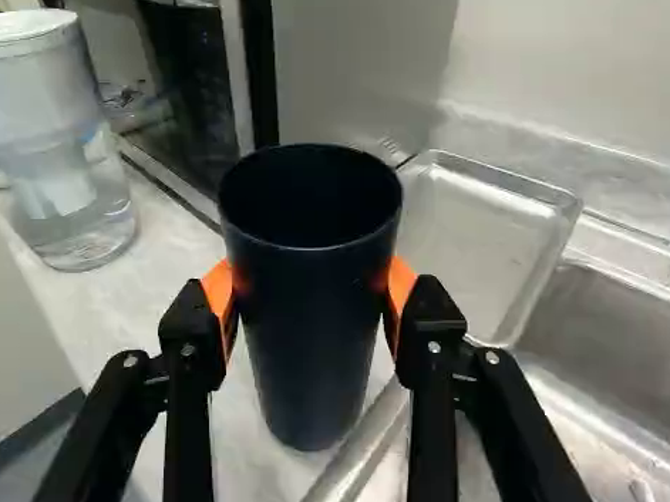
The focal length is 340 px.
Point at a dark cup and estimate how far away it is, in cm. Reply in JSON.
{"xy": [316, 337], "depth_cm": 13.1}
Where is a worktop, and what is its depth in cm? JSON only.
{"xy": [169, 235], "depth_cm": 44.7}
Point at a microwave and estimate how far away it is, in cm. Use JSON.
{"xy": [354, 39], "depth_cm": 32.6}
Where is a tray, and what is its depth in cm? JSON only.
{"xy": [482, 235], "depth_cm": 45.5}
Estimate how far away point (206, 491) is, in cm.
8.2
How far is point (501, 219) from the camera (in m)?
0.480
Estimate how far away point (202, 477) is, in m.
0.085
